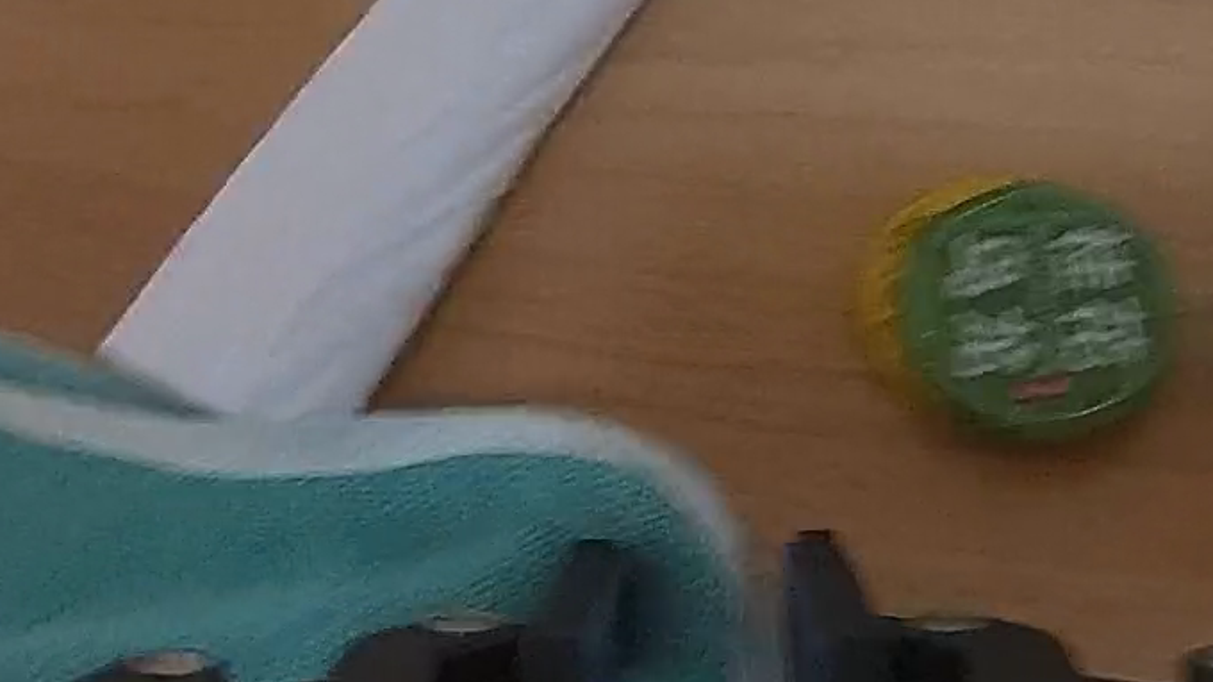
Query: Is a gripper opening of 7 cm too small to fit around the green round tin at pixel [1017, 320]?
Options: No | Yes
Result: No
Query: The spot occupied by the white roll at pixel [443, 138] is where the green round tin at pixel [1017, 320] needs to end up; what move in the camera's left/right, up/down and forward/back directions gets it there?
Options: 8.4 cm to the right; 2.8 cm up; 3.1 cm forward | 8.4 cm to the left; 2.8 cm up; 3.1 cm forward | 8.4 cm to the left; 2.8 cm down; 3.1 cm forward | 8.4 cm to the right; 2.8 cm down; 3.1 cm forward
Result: 8.4 cm to the left; 2.8 cm up; 3.1 cm forward
